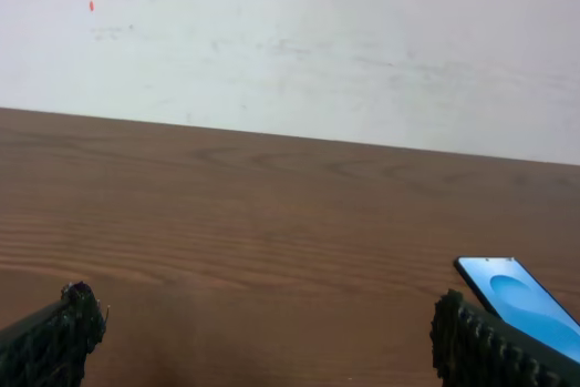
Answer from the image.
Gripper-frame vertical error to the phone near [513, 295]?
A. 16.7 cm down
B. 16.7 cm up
A
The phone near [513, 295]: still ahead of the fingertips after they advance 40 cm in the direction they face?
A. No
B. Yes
A
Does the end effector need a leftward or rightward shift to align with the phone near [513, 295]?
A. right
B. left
A
